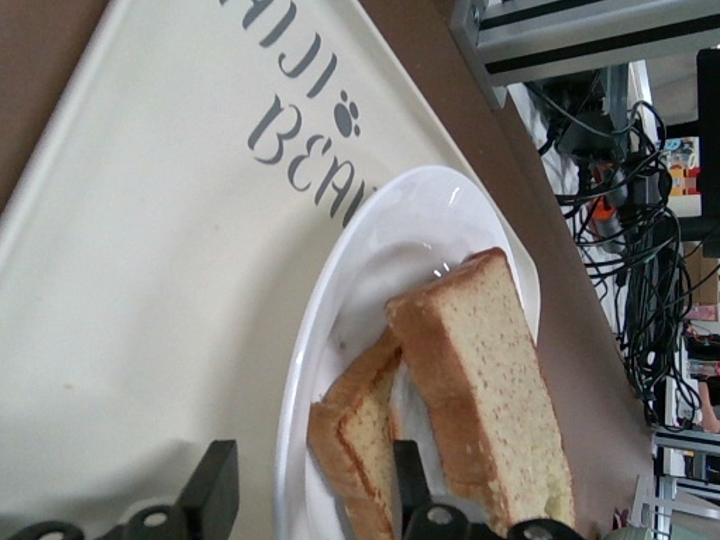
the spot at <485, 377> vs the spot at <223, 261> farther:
The spot at <485, 377>
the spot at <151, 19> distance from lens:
155 millimetres
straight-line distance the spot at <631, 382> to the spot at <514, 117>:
684 millimetres
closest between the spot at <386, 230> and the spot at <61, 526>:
The spot at <61, 526>
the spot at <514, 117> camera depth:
436 millimetres
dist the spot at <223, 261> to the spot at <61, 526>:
89 millimetres
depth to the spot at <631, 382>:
939 millimetres
